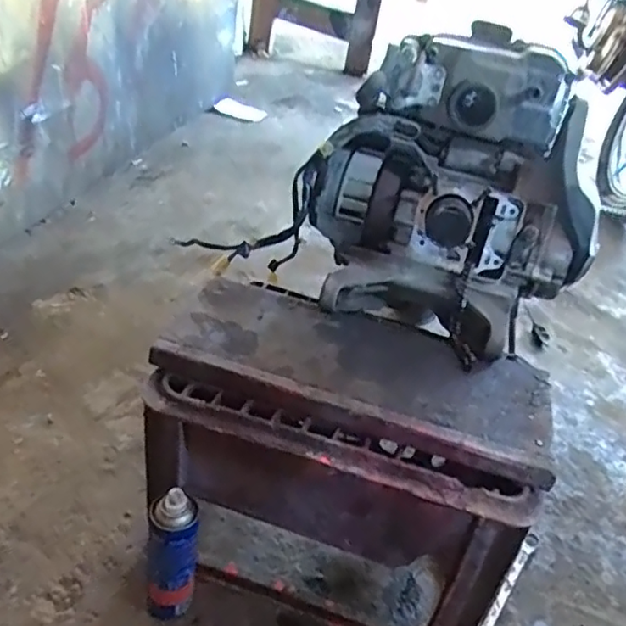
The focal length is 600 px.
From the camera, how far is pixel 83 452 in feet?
2.85

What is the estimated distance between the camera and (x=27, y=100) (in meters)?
1.11

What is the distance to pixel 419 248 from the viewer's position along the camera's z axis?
0.73 m

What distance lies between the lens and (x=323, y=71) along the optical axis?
236.0 cm

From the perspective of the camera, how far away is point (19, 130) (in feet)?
3.63

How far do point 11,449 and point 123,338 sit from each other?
0.29 metres

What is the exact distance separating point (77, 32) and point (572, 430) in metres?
1.20

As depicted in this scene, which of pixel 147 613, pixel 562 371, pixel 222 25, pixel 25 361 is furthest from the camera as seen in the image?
pixel 222 25

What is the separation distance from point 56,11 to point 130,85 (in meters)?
0.33

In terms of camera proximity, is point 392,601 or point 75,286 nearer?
point 392,601

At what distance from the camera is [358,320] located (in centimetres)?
74.9

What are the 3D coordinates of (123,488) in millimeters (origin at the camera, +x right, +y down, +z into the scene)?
(-265, 244, 835)

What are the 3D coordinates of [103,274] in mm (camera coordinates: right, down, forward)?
(-430, -79, 1230)

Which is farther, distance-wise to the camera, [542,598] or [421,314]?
[421,314]

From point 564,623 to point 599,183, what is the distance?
1370 mm

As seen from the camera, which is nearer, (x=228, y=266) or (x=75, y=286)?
(x=228, y=266)

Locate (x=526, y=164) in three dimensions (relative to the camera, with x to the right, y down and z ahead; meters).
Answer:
(0.255, -0.178, 0.714)

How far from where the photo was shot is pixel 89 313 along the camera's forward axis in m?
1.11

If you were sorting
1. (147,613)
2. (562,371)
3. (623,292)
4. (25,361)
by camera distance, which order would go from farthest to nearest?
(623,292) > (562,371) > (25,361) > (147,613)

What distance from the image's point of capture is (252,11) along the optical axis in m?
2.29

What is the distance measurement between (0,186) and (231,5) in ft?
3.27

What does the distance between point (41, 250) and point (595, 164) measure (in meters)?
1.62

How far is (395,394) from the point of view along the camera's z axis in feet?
2.04
